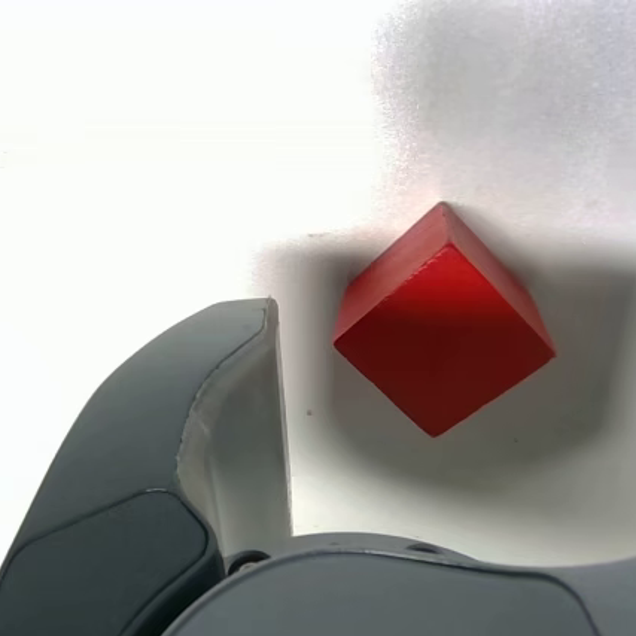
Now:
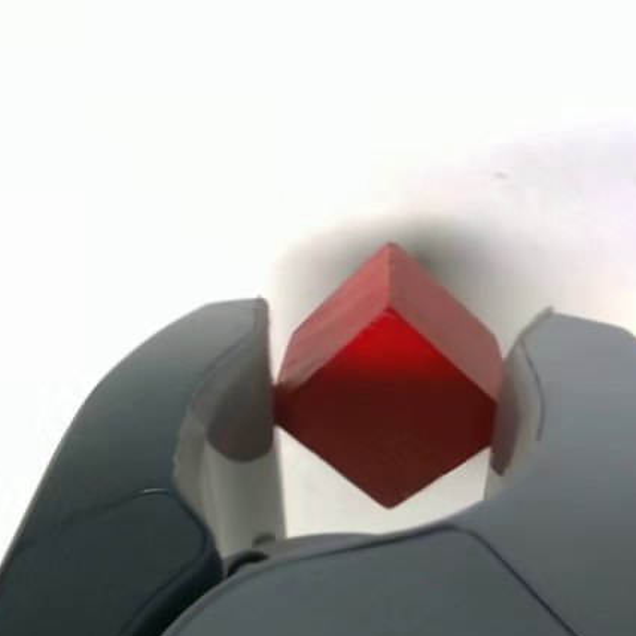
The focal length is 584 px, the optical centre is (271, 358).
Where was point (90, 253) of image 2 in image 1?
[19, 452]
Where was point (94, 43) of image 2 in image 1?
[14, 246]
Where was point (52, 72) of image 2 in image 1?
out of view
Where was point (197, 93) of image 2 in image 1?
[138, 315]
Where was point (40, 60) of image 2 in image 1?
out of view
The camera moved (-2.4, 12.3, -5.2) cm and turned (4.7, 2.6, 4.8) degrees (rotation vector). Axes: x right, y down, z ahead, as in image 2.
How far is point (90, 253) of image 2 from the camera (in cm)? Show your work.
Same point in image 1: (19, 452)
Lens distortion: small
With the camera's turn undone = (19, 452) rotated by (-4.7, -2.6, -4.8) degrees = (-7, 527)
Disparity in y = 527 - 253 = 274 px
Pixels from centre = 527 - 358 = 169 px
Depth = (focal length * move down - pixels from centre * move ahead) / disparity = (584 * 12.3 - 169 * (-5.2)) / 274 = (7183.2 - (-878.8)) / 274 = 8062 / 274 = 29.4 cm
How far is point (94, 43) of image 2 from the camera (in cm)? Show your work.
Same point in image 1: (14, 246)
Lens distortion: small
With the camera's turn undone = (14, 246) rotated by (-4.7, -2.6, -4.8) degrees = (-22, 316)
Disparity in y = 316 - 43 = 273 px
Pixels from centre = 316 - 358 = -42 px
Depth = (focal length * move down - pixels from centre * move ahead) / disparity = (584 * 12.3 - (-42) * (-5.2)) / 273 = (7183.2 - 218.4) / 273 = 6964.8 / 273 = 25.5 cm
